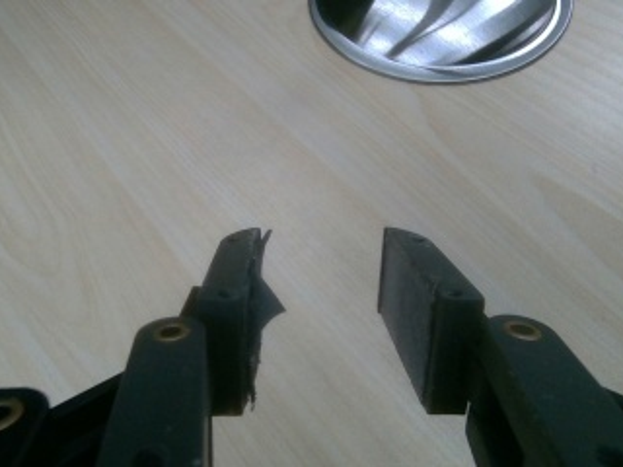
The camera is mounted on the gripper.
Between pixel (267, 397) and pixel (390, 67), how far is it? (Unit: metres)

approximately 0.173 metres

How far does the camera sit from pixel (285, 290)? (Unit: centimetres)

approximately 17.6 centimetres

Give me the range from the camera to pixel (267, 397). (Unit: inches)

approximately 6.2 inches

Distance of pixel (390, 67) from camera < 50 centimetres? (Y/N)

Y

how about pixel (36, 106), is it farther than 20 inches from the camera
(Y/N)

N

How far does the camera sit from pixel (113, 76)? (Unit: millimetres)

approximately 231 millimetres

